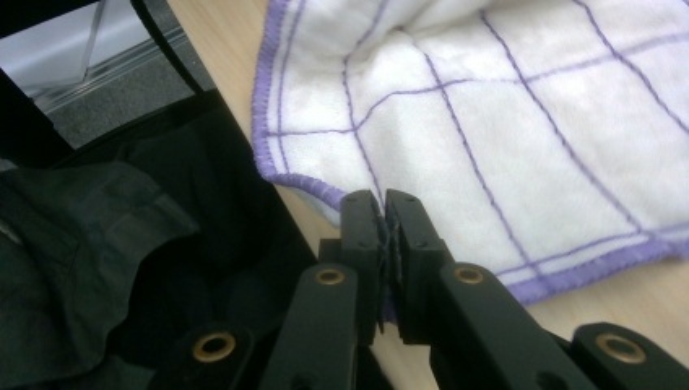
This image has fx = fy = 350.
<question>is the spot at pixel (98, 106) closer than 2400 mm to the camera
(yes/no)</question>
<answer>yes</answer>
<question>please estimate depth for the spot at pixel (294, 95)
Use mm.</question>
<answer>161</answer>
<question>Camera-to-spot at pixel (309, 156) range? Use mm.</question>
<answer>141</answer>
